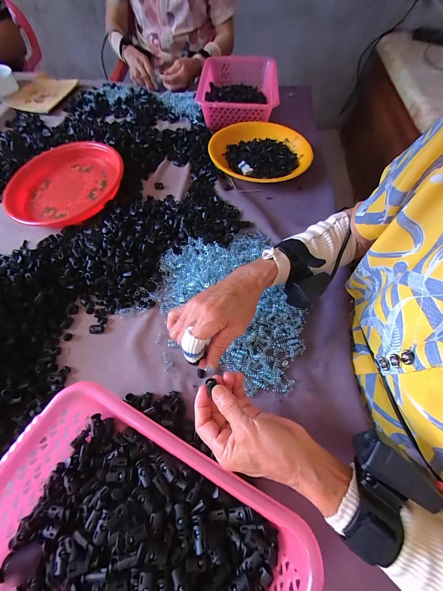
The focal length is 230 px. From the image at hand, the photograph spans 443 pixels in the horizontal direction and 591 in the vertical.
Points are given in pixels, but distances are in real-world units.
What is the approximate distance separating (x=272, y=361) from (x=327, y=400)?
0.089 metres

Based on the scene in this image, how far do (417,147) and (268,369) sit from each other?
0.312 metres

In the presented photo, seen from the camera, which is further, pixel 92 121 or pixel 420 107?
pixel 420 107

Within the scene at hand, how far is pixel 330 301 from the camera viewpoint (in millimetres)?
380

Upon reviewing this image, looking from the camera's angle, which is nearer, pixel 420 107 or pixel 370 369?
pixel 370 369

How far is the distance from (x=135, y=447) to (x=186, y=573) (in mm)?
122

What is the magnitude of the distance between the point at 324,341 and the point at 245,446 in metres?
0.211

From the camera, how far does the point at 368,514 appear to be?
18.6 centimetres

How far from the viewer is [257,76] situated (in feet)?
2.447

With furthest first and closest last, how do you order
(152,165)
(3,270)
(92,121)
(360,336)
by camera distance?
(92,121), (152,165), (3,270), (360,336)

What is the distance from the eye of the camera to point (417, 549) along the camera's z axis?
0.180m

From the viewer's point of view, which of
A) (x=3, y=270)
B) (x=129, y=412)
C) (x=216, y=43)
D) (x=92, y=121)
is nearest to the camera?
(x=129, y=412)

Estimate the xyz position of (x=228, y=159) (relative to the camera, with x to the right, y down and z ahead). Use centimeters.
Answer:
(1.7, -33.7, 56.0)

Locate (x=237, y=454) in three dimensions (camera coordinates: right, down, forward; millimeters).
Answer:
(15, 150, 213)

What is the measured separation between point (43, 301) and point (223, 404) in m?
0.331

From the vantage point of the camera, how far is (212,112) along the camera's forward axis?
0.595 metres

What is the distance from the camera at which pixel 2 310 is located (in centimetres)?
33.6

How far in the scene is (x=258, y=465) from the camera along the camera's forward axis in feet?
0.671

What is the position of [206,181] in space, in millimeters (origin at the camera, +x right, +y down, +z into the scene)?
(-36, -268, 533)

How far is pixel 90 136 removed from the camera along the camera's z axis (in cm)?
57.1

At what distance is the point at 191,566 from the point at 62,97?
3.675 feet

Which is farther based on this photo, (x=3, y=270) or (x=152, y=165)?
(x=152, y=165)

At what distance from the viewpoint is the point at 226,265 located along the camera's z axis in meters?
0.393
